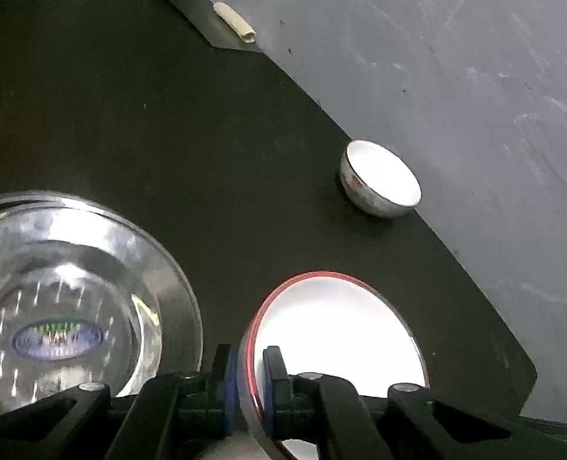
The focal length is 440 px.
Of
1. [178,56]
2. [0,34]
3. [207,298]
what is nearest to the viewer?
[207,298]

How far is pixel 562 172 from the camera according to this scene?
346 millimetres

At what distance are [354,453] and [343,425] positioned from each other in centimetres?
1.2

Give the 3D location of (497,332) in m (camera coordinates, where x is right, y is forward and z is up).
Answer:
(0.219, 0.399, -0.102)

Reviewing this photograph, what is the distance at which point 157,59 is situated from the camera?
0.441 metres

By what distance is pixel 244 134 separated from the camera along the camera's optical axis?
417 millimetres

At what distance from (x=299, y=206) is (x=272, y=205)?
0.028m

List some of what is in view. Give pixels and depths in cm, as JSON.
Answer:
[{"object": "pale roll", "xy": [236, 21], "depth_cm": 55.0}, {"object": "tabletop", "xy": [104, 129], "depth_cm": 33.9}, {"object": "red-rimmed white bowl", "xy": [339, 329], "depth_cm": 18.7}, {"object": "small white bowl", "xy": [381, 186], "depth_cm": 42.1}]

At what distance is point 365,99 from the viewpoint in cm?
47.9

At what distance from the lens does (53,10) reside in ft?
1.408

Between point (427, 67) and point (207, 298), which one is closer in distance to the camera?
point (207, 298)

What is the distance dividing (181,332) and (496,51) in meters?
0.369

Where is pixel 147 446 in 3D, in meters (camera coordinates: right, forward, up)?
(-0.024, 0.068, -0.039)

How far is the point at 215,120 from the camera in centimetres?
41.2

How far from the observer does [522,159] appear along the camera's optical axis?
1.221ft

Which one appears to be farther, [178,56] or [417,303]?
[178,56]

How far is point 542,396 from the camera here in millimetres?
398

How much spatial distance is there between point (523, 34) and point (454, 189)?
17.7 centimetres
